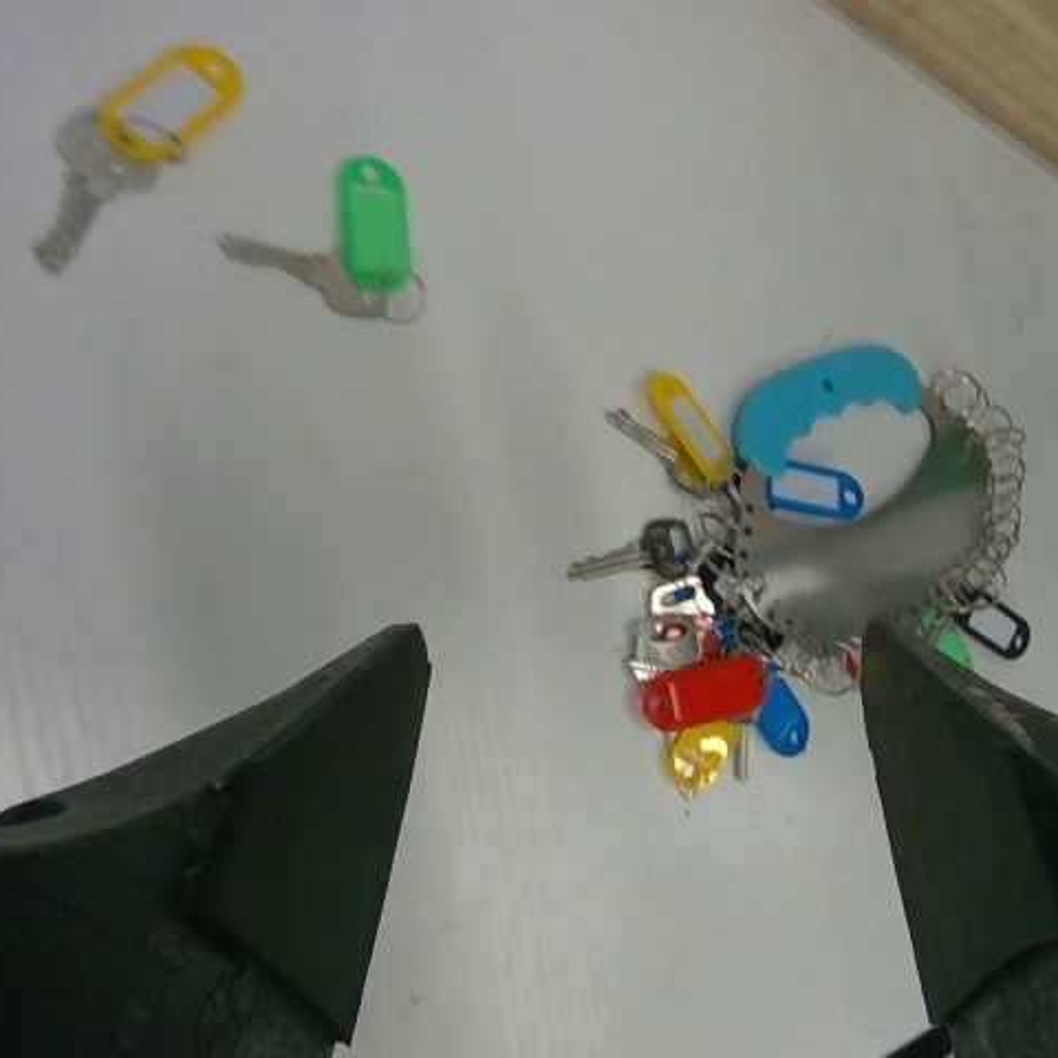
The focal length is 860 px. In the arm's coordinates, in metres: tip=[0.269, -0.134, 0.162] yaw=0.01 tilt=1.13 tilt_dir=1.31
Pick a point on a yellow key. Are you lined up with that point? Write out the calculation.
Yellow key: at (144, 122)
Spot straight below the gripper: (418, 662)
Error right in the picture ≈ -0.091 m
Error up in the picture ≈ 0.158 m
Picture right, in the arm's axes = (cos(yaw), sin(yaw)) = (cos(0.01), sin(0.01)) = (1.000, 0.010)
Picture up, in the arm's axes = (-sin(yaw), cos(yaw)) = (-0.010, 1.000)
Move = error right * picture right + error up * picture up = -0.091 * (1.000, 0.010) + 0.158 * (-0.010, 1.000) = (-0.093, 0.157) m
Goal = tip + move = (0.269, -0.134) + (-0.093, 0.157) = (0.176, 0.023) m
Distance to move = sqrt((-0.093)^2 + 0.157^2) = 0.182 m
Lined up (within 0.02 m)? 0.182 >= 0.02, so no
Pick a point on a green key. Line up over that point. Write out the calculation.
Green key: at (375, 219)
Spot straight below the gripper: (418, 662)
Error right in the picture ≈ -0.024 m
Error up in the picture ≈ 0.144 m
Picture right, in the arm's axes = (cos(yaw), sin(yaw)) = (cos(0.01), sin(0.01)) = (1.000, 0.010)
Picture up, in the arm's axes = (-sin(yaw), cos(yaw)) = (-0.010, 1.000)
Move = error right * picture right + error up * picture up = -0.024 * (1.000, 0.010) + 0.144 * (-0.010, 1.000) = (-0.025, 0.144) m
Goal = tip + move = (0.269, -0.134) + (-0.025, 0.144) = (0.244, 0.010) m
Distance to move = sqrt((-0.025)^2 + 0.144^2) = 0.146 m
Already lined up (within 0.02 m)? 0.146 >= 0.02, so no
